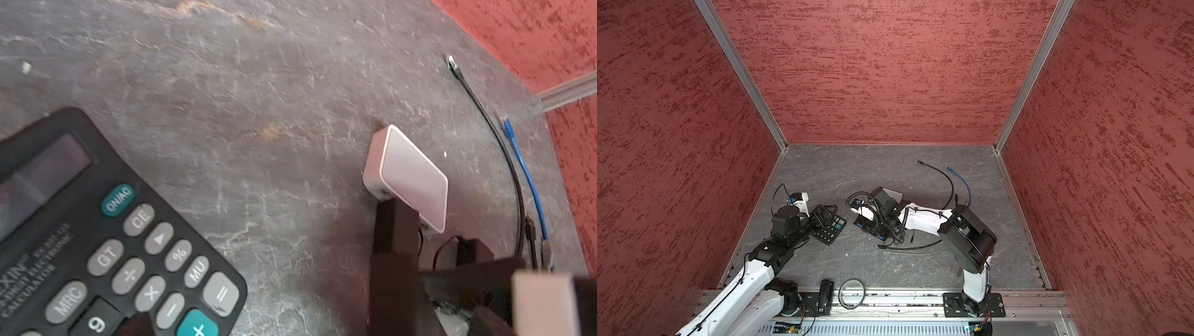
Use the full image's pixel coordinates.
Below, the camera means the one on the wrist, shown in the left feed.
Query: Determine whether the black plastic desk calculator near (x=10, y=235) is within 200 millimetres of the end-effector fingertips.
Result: Yes
